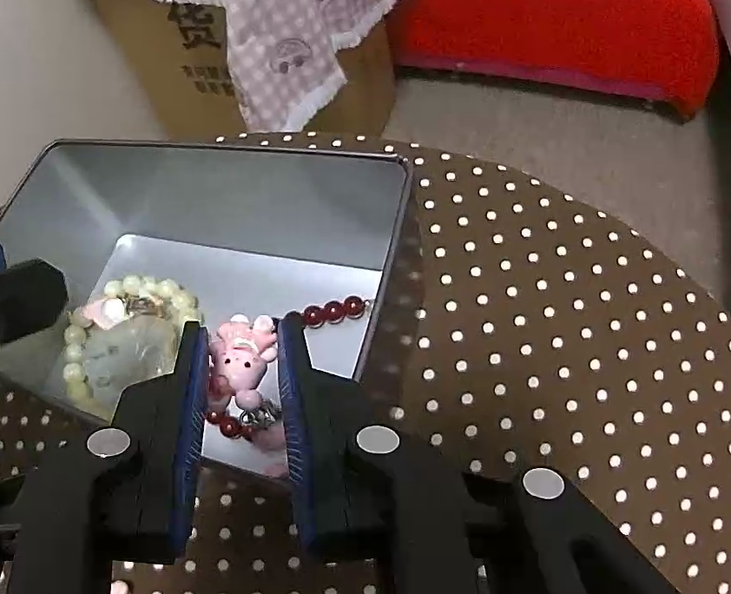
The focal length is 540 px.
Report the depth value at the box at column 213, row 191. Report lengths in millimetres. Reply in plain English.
Looks like 181 millimetres.

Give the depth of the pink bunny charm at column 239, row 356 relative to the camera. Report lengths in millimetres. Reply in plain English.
The depth is 125 millimetres.

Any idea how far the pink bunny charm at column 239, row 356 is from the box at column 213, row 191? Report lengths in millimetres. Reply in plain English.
They're about 80 millimetres apart.

